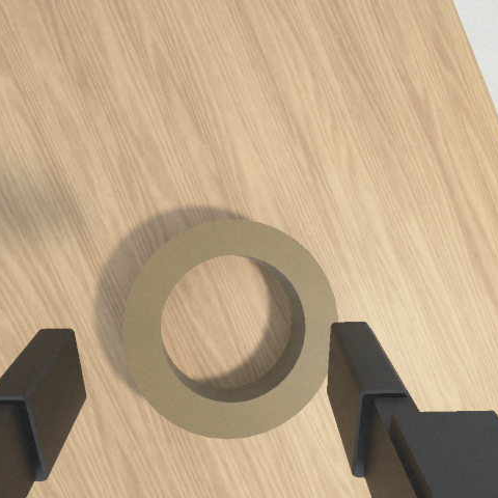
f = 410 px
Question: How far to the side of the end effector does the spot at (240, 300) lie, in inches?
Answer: right: 0.5 inches

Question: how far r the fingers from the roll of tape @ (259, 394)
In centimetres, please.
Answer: approximately 11.8 centimetres

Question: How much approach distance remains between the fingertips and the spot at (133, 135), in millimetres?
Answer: approximately 145 millimetres

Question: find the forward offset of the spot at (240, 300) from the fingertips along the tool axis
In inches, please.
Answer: approximately 4.7 inches

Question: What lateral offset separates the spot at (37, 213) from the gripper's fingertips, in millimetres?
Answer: left: 97 millimetres

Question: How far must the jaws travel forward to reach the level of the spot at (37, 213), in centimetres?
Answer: approximately 12.0 centimetres

